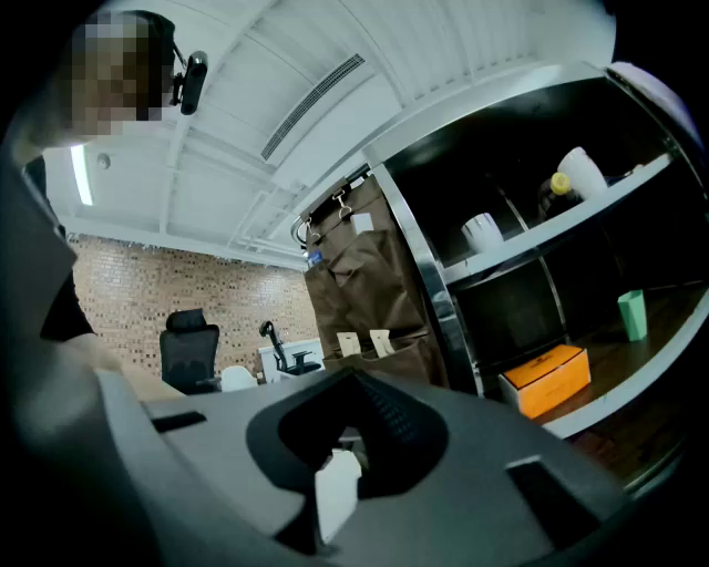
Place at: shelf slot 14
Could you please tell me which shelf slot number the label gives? The label gives shelf slot 14.
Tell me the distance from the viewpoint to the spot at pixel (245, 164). The estimated depth of the spot at pixel (245, 164) from the camera is 1.52 m.
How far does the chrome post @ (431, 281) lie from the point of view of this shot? Along the camera's viewing axis, the chrome post @ (431, 281) is 0.22 m out.
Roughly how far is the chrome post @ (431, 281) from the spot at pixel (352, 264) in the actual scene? The spot at pixel (352, 264) lies at a distance from the chrome post @ (431, 281) of about 0.12 m.
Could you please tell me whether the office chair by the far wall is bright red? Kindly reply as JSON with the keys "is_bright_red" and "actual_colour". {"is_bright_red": false, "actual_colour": "black"}
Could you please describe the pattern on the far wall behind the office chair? The wall has a brick-like pattern of small tan and brown blocks.
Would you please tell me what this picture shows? It is a tilted, wide-angle view of a room with a dark shelving unit holding a few items, a brown hanging organiser with pockets, a black office chair and part of a person at the left.
